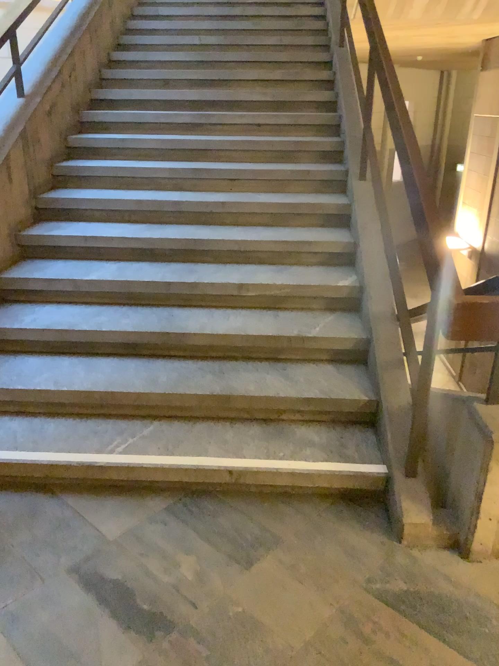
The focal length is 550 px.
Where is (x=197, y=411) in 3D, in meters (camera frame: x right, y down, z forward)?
(-0.23, 0.38, 2.46)

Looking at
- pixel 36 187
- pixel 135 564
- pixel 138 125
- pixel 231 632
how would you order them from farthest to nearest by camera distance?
pixel 138 125
pixel 36 187
pixel 135 564
pixel 231 632

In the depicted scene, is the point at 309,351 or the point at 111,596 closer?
the point at 111,596

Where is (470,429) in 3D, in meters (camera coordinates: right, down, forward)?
(0.78, 0.36, 1.93)

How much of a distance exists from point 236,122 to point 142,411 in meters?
2.61

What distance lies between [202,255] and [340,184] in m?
1.10

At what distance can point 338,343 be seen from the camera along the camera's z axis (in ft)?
8.68

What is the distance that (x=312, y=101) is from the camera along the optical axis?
168 inches

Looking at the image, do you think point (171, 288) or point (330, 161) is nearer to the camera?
point (171, 288)

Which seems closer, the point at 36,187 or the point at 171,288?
the point at 171,288

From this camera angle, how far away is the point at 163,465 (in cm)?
219

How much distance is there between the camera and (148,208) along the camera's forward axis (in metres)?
3.41

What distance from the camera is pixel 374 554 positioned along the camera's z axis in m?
1.94

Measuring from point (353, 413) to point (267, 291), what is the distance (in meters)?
0.84

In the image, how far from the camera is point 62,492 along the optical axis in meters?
2.23

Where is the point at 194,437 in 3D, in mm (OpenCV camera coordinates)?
(-228, 475, 2354)

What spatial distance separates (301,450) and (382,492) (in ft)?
1.17

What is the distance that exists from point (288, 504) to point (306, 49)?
391 centimetres

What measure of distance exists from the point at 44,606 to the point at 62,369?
1134mm

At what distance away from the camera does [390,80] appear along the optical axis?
2541 mm

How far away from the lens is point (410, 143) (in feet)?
7.21

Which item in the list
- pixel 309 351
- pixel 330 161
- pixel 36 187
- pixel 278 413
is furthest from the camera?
pixel 330 161

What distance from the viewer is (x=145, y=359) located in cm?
267
